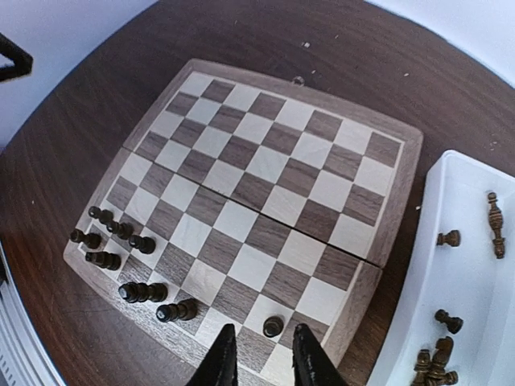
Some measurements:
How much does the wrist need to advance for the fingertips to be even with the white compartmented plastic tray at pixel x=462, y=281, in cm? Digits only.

8.7

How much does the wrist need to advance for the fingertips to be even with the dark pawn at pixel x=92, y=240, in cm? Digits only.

12.9

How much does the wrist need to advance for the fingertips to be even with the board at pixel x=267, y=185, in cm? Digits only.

15.7

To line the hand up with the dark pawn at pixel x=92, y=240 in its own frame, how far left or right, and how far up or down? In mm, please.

left by 170, down by 52

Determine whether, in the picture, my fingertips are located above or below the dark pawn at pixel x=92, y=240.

below

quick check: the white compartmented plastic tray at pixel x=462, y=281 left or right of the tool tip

right

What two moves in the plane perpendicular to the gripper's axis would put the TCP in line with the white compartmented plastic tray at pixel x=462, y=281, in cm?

right by 18.8, down by 7.2

